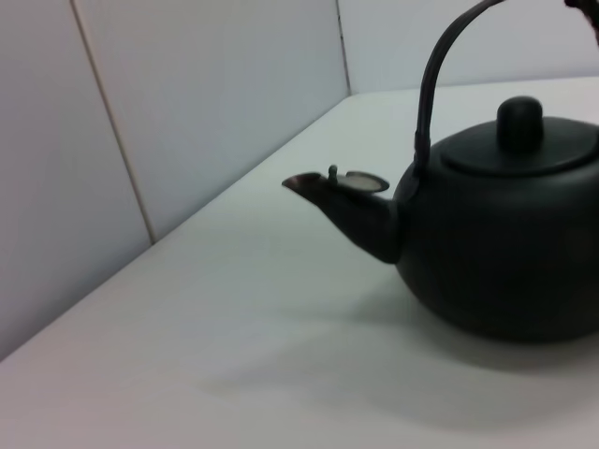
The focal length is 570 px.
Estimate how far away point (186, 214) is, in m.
0.511
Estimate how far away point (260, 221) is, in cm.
47.0
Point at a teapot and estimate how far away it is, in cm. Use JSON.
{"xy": [505, 253], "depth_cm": 24.8}
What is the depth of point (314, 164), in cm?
56.3
